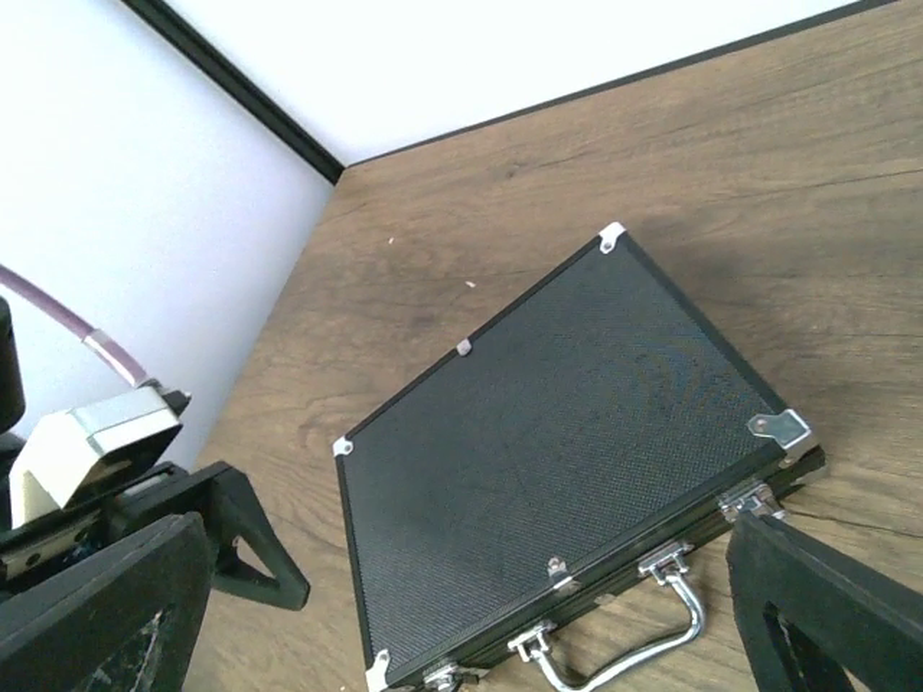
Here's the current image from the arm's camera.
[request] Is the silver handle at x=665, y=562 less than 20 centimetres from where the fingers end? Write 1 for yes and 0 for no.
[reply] 0
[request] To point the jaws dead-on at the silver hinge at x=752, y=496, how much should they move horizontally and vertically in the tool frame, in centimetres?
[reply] 14.6 right, 11.9 down
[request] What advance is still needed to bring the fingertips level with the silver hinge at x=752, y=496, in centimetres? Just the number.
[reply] 15.6
